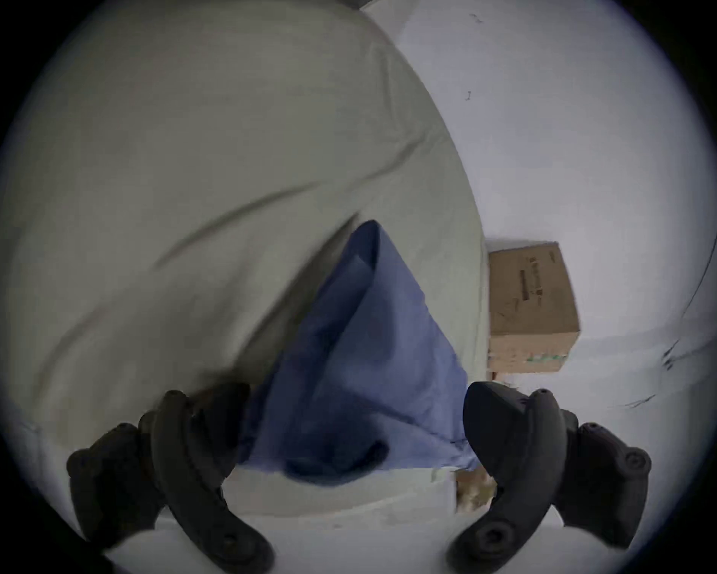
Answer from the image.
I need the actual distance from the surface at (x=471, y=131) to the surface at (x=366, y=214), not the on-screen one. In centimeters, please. Approximately 99.5 centimeters
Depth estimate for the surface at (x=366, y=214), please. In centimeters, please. Approximately 15.8 centimeters
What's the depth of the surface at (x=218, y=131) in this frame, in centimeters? Approximately 7.1 centimeters
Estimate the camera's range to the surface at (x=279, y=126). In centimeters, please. Approximately 9.9 centimeters
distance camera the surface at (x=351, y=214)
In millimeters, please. Approximately 143 millimeters
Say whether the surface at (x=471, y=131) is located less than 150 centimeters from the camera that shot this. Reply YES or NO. YES
